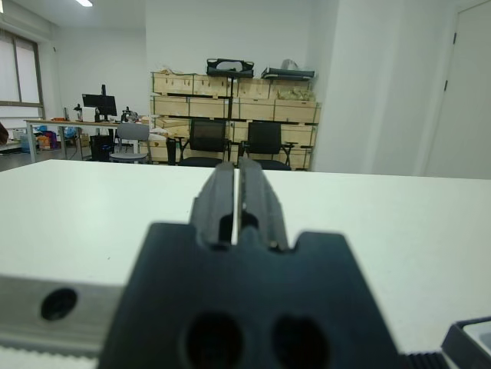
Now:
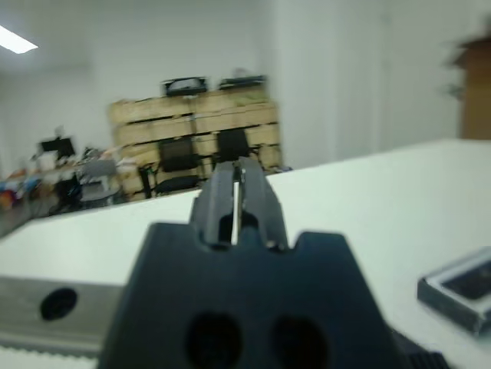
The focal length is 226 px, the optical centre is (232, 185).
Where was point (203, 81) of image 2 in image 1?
[250, 66]
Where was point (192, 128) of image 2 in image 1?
[228, 112]
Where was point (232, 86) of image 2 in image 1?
[277, 77]
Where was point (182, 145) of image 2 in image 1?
[215, 127]
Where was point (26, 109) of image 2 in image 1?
[78, 62]
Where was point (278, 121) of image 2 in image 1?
[317, 122]
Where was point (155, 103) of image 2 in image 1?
[196, 79]
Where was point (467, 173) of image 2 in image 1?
out of view
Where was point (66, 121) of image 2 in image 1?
[112, 80]
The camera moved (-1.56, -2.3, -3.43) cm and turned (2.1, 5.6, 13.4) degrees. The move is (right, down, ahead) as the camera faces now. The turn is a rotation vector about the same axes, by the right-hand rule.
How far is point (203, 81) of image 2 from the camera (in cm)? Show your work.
In image 1: (250, 66)
Lens distortion: small
With the camera's turn undone = (250, 66) rotated by (-2.1, -5.6, -13.4) degrees = (201, 78)
Disparity in y = 78 - 81 = -3 px, too small to triangulate
Estimated depth ≈ 302.8 cm
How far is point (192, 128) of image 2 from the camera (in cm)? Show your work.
In image 1: (228, 112)
Lens distortion: small
With the camera's turn undone = (228, 112) rotated by (-2.1, -5.6, -13.4) degrees = (190, 126)
Disparity in x = 190 - 192 = -2 px, too small to triangulate
Estimated depth ≈ 312.3 cm
